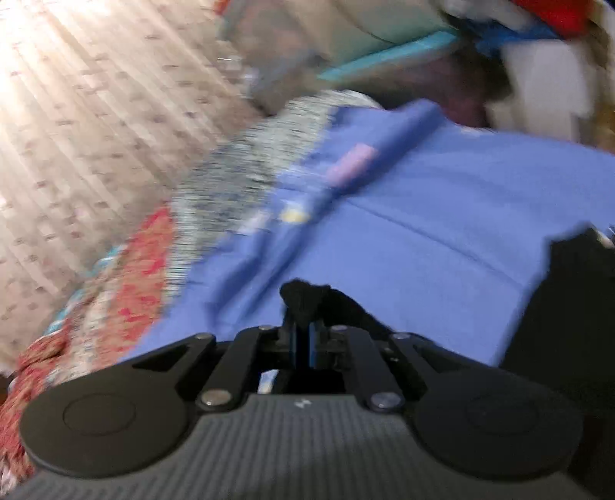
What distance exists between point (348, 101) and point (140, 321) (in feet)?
2.176

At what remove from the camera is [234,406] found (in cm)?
5.3

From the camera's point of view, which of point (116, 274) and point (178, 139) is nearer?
point (116, 274)

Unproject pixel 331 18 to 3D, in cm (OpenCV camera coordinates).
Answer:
(6.1, -44.2, 42.1)

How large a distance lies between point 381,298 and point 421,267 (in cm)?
5.6

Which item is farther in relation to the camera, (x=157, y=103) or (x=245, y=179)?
(x=157, y=103)

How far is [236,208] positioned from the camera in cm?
60.0

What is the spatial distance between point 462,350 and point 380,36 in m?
0.510

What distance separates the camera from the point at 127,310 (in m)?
0.590

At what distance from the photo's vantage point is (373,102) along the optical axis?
20.57 inches

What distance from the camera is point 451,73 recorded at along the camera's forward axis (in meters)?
0.374

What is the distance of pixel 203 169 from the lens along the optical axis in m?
0.840

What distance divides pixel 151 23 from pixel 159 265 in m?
1.106

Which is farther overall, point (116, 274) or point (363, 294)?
point (116, 274)

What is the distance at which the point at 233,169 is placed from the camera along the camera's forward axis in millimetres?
715

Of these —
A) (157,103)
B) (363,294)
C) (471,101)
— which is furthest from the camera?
(157,103)

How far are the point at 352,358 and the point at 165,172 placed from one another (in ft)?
4.238

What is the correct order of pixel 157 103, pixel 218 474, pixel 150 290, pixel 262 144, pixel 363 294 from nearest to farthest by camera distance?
pixel 218 474 → pixel 363 294 → pixel 150 290 → pixel 262 144 → pixel 157 103

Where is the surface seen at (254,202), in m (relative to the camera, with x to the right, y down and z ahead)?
(-0.093, -0.092, 0.580)

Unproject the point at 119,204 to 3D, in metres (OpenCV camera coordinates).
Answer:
(-0.805, -0.194, 1.089)

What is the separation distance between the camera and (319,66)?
2.092ft

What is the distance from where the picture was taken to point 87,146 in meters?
0.931
